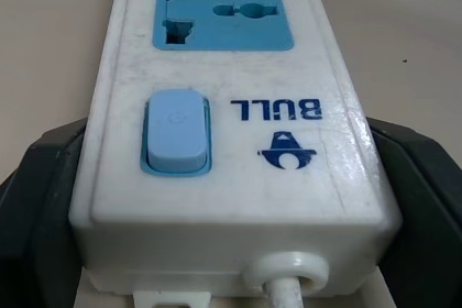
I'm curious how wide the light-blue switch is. 1.1 centimeters
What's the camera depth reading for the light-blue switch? Estimated at 7.8 centimeters.
